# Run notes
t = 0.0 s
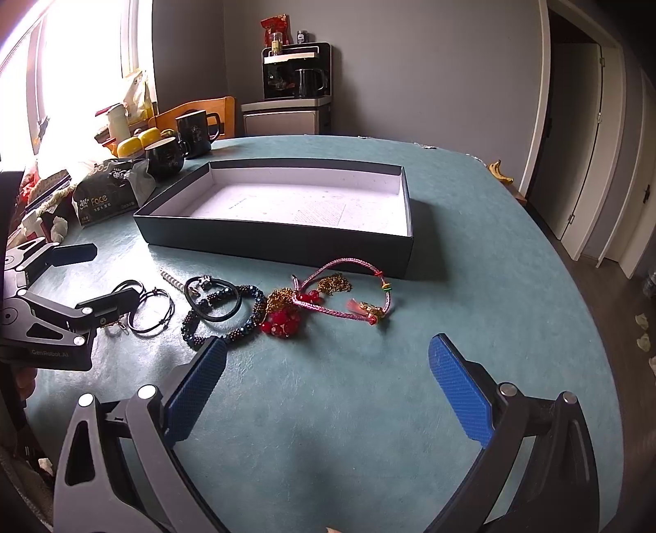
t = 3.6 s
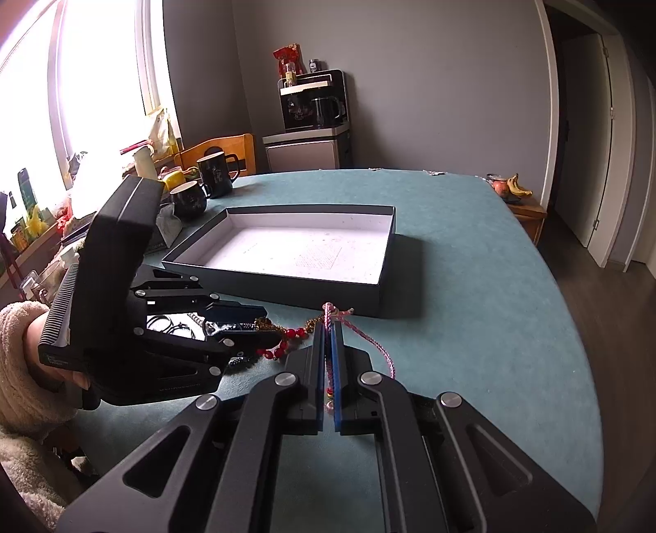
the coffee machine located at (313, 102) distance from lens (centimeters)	118
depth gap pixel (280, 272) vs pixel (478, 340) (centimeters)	12
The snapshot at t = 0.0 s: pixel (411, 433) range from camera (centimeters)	11
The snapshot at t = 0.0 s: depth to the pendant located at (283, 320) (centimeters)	16
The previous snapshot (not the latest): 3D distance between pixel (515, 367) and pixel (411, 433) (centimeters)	9
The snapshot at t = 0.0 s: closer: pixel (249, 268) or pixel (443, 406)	pixel (443, 406)
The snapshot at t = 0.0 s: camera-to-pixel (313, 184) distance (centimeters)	34
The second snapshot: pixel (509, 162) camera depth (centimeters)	112
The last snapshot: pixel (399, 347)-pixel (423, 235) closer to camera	pixel (399, 347)
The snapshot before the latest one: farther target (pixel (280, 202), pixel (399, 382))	pixel (280, 202)
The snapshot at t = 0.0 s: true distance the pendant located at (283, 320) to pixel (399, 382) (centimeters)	8
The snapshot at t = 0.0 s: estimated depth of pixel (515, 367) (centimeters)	13
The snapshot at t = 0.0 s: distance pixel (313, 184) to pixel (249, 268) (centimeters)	18
